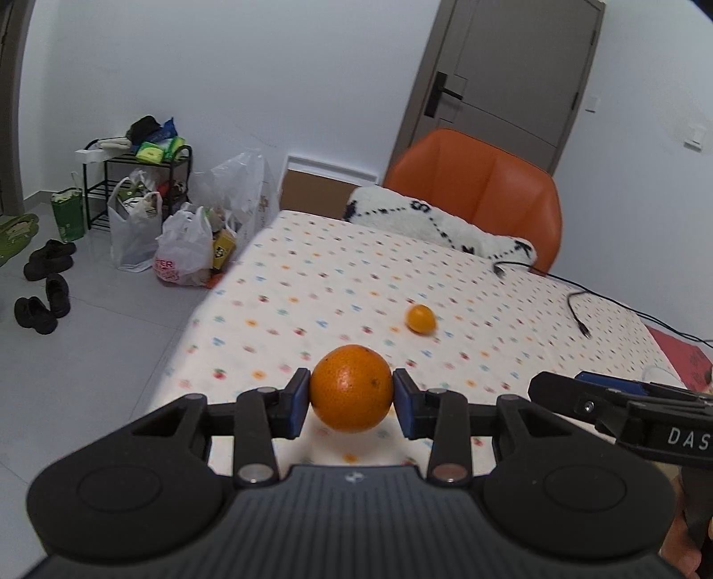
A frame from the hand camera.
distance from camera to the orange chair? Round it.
Depth: 81 centimeters.

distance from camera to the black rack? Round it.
Depth: 133 centimeters.

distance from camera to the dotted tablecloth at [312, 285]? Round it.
Depth: 30 centimeters.

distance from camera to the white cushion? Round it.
Depth: 73 centimeters.

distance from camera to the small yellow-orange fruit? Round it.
Depth: 28 centimeters.

